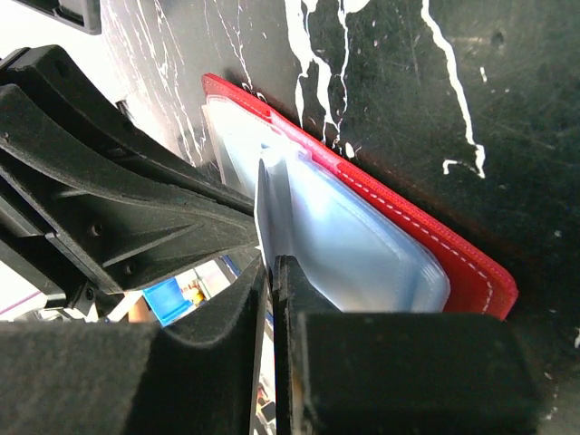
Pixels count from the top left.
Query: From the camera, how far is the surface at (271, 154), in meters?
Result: Approximately 0.134 m.
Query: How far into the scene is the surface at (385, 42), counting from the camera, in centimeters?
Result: Close to 7.9 cm.
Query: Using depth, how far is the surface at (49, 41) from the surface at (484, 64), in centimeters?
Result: approx 66.9 cm
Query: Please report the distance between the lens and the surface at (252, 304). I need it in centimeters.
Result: Looks like 9.4 cm.
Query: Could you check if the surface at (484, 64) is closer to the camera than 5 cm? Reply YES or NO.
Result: NO.
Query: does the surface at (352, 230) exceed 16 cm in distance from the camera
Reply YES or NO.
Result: NO.
